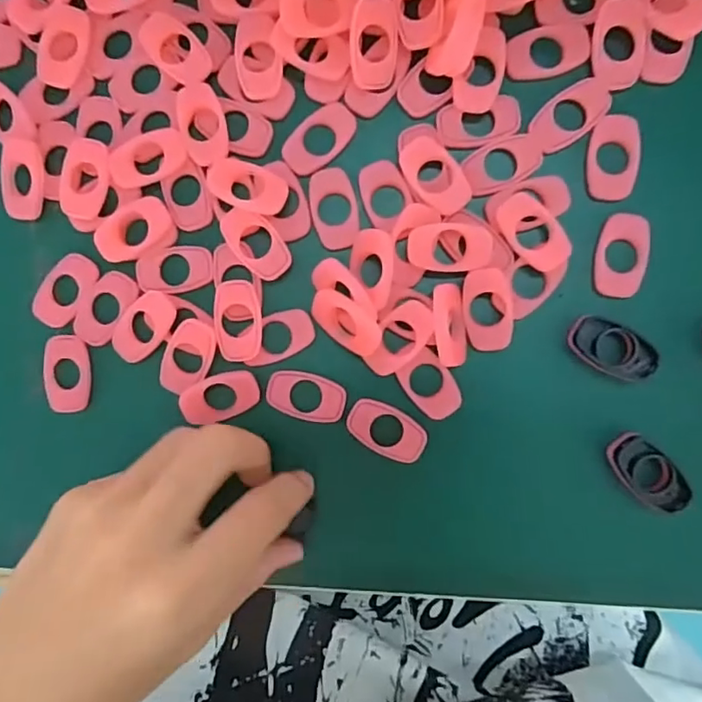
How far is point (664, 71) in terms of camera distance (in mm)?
223

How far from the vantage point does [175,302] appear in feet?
0.75

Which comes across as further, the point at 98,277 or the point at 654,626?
the point at 654,626

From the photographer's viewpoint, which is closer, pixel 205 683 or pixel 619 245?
pixel 619 245

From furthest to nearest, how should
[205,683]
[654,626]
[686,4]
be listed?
[654,626] > [205,683] > [686,4]

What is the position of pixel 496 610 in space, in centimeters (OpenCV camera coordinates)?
(9.0, 16.2, 36.5)

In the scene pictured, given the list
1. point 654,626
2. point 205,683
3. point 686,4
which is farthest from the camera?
point 654,626

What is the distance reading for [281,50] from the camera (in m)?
0.22

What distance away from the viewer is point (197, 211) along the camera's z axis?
230 mm

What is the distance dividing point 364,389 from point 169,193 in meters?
0.11

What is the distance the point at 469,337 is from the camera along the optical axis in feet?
0.75

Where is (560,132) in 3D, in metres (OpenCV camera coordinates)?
(0.082, -0.086, 0.226)

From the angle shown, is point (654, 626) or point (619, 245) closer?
point (619, 245)

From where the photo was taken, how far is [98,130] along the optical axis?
234 millimetres

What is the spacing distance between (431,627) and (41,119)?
352mm

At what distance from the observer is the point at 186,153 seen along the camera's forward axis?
225 millimetres

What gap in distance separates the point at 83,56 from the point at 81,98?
0.02 metres

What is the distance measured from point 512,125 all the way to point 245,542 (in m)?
0.18

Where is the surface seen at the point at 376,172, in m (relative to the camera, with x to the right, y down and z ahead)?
(0.010, -0.072, 0.228)

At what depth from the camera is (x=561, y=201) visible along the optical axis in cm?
22.6

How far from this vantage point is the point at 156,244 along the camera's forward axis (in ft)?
0.75

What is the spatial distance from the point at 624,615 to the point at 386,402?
0.25 meters

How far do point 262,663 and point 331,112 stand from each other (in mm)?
289
